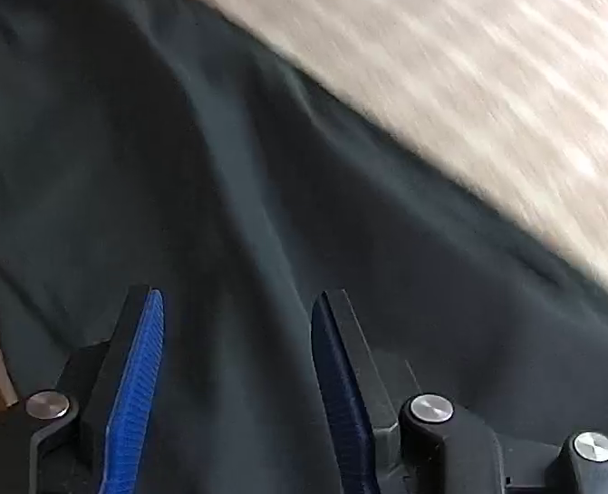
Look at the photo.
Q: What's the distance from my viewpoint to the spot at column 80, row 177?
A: 11.2 inches
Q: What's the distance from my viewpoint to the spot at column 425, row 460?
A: 3.0 inches
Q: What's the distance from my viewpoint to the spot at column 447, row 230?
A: 10.0 inches
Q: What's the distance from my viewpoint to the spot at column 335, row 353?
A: 3.8 inches
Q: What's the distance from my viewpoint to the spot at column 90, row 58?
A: 12.8 inches
